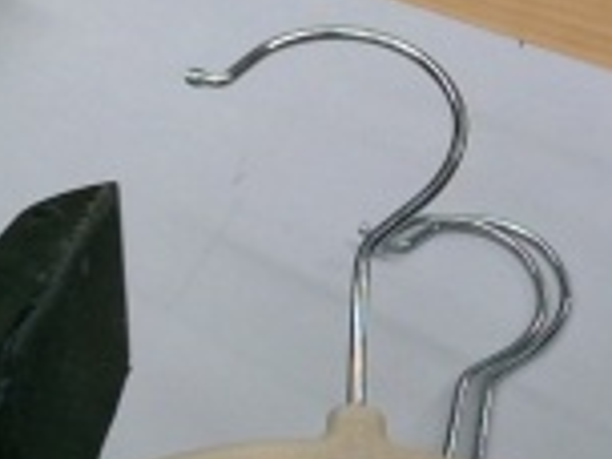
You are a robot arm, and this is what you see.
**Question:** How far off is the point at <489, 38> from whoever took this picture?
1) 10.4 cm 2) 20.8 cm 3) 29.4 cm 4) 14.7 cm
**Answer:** 3

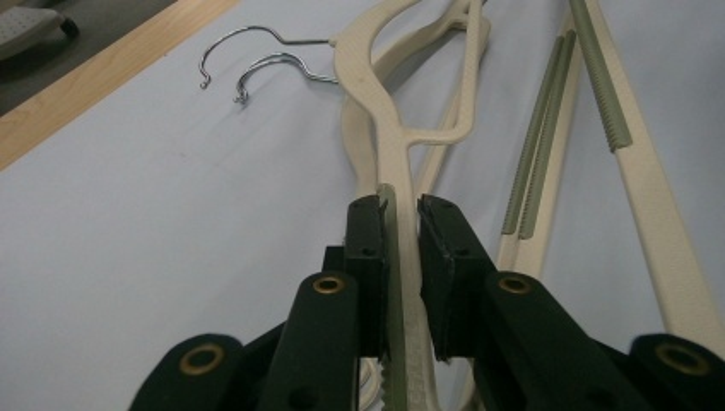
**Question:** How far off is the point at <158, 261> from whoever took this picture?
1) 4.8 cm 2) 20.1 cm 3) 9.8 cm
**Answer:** 2

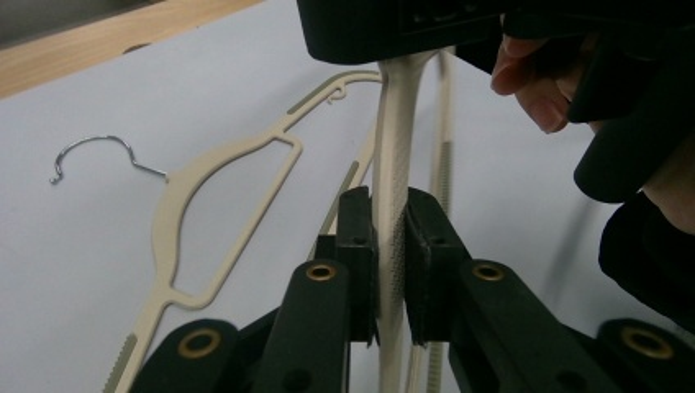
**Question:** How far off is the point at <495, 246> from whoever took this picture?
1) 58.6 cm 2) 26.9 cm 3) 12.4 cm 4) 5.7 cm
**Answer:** 2

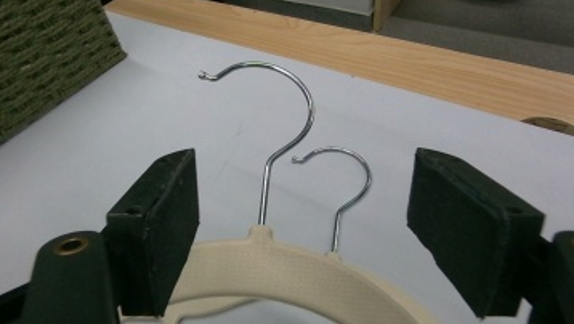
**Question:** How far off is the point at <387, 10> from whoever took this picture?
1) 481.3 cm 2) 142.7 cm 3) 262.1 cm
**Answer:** 2

